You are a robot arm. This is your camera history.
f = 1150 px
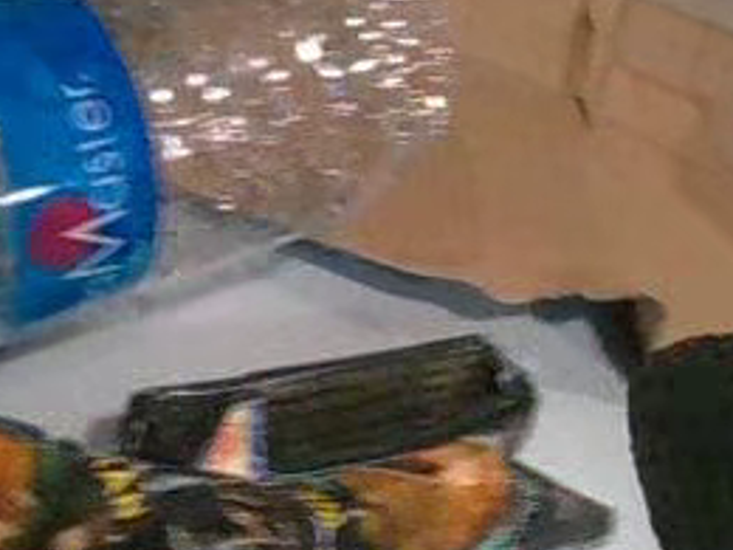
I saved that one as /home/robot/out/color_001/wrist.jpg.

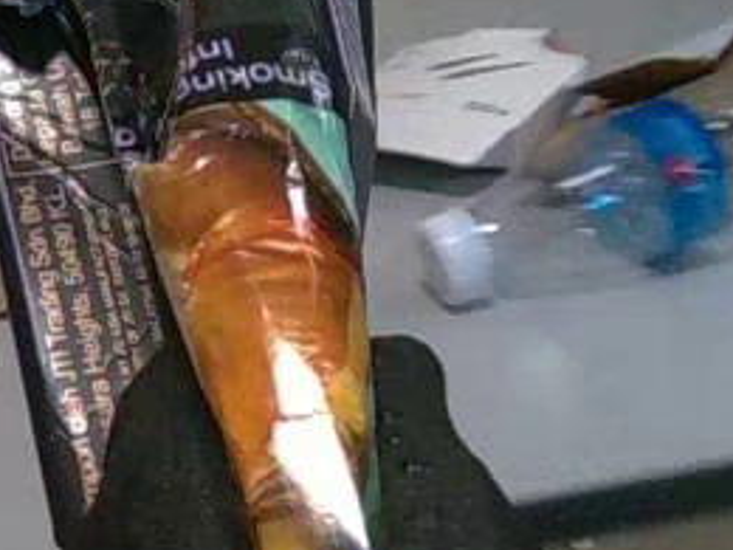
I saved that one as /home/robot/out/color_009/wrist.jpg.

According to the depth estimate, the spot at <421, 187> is 0.456 m from the camera.
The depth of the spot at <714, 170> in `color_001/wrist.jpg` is 0.323 m.
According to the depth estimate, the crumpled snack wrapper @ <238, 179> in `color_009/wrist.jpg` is 0.079 m from the camera.
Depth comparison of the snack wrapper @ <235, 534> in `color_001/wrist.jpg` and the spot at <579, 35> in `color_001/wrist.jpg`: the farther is the spot at <579, 35> in `color_001/wrist.jpg`.
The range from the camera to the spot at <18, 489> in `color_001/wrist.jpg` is 0.117 m.
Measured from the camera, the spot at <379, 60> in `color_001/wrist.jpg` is 0.191 m away.
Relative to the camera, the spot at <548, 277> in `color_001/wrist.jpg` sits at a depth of 0.246 m.
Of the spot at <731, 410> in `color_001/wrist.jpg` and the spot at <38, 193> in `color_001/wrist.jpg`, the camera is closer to the spot at <731, 410> in `color_001/wrist.jpg`.
